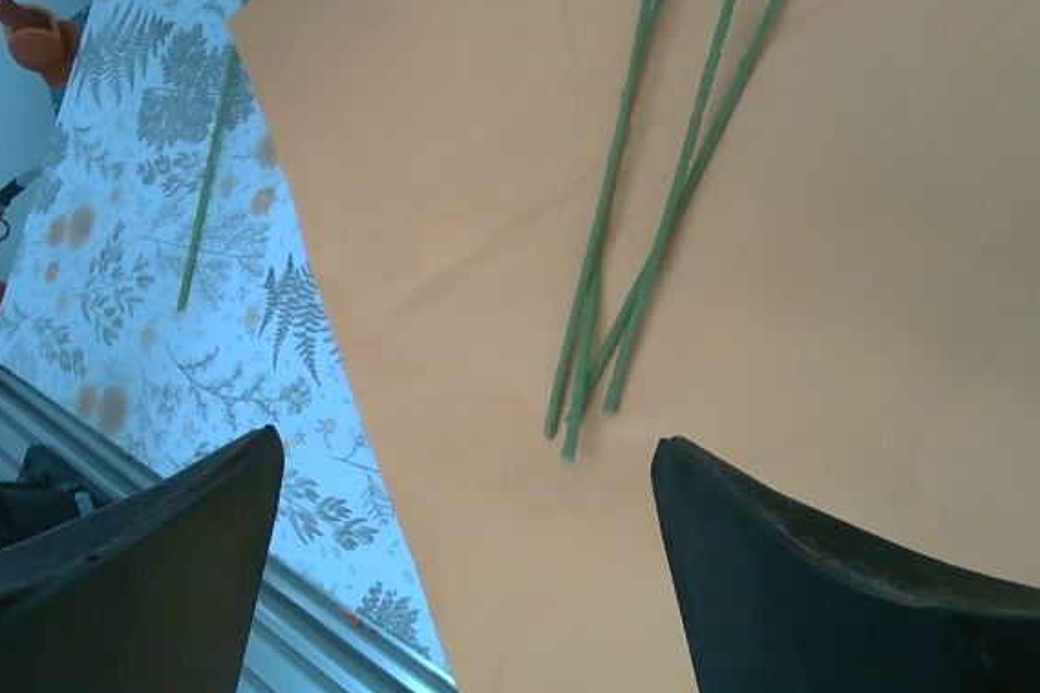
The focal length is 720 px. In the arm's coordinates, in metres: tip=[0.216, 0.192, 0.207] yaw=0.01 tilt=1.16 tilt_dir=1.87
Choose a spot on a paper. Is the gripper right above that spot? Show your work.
Paper: pixel (848, 341)
Spot straight below the gripper: (716, 480)
Offset right in the picture ≈ 0.057 m
Offset up in the picture ≈ 0.054 m
Picture right, in the arm's axes = (cos(yaw), sin(yaw)) = (cos(0.01), sin(0.01)) = (1.000, 0.010)
Picture up, in the arm's axes = (-sin(yaw), cos(yaw)) = (-0.010, 1.000)
Move = offset right * picture right + offset up * picture up = 0.057 * (1.000, 0.010) + 0.054 * (-0.010, 1.000) = (0.056, 0.055) m
Target = tip + move = (0.216, 0.192) + (0.056, 0.055) = (0.272, 0.247) m
Distance to move = sqrt(0.056^2 + 0.055^2) = 0.078 m
Lined up (within 0.02 m)? 0.078 >= 0.02, so no
